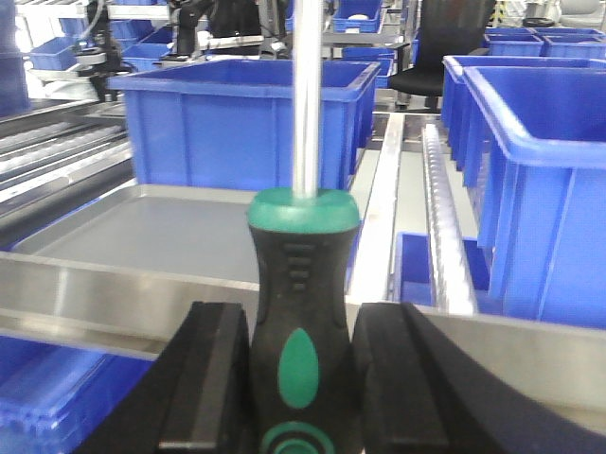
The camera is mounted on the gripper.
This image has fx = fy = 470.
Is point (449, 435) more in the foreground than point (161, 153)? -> Yes.
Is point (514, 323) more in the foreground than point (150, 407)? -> No.
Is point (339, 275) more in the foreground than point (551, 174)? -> Yes.
